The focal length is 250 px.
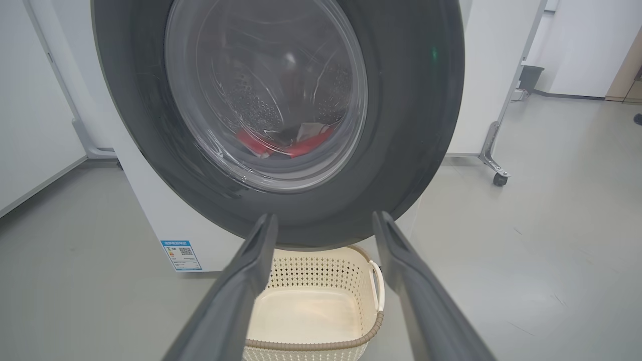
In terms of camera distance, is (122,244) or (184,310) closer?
(184,310)

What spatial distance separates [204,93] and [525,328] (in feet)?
2.773

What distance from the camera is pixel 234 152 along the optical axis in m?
0.465

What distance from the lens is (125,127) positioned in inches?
16.13

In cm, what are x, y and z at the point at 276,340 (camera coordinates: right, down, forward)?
(-9.6, 30.6, 51.5)

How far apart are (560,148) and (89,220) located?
245.3 cm

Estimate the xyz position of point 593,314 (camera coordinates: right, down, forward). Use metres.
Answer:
(0.686, 0.299, 0.578)

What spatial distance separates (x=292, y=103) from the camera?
0.462 meters

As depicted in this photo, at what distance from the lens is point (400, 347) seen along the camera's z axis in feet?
1.694

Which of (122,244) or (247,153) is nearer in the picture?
(247,153)

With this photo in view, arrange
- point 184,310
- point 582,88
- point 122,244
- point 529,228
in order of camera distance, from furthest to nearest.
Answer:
point 582,88 → point 529,228 → point 122,244 → point 184,310

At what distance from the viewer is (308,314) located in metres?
0.568

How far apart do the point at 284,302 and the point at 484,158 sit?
1148 millimetres

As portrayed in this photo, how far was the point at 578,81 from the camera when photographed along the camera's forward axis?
2576mm

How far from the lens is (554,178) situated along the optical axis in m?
1.161

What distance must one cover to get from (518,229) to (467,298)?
42.1cm

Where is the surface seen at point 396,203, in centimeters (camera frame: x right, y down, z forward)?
(10.3, 1.2, 33.6)

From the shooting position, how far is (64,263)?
663 mm

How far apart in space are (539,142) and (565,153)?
0.541 ft

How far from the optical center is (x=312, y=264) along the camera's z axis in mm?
591

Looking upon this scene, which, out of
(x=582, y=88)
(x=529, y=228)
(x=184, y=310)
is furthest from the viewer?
(x=582, y=88)

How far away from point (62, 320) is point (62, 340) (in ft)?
0.188

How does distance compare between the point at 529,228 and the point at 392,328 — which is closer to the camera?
the point at 392,328
